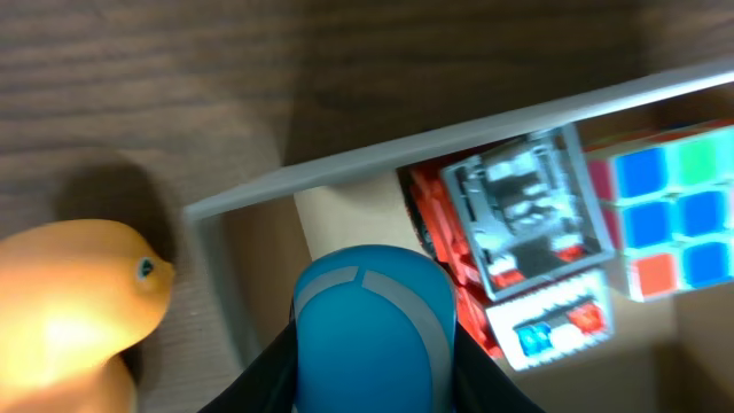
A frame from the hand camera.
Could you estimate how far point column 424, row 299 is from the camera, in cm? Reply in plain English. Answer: Looks like 7.4 centimetres.
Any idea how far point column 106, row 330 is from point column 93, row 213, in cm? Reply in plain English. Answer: I get 7.3 centimetres.
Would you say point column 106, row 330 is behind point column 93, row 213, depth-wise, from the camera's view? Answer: no
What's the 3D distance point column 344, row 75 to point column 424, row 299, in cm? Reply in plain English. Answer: Roughly 13.3 centimetres in a straight line.
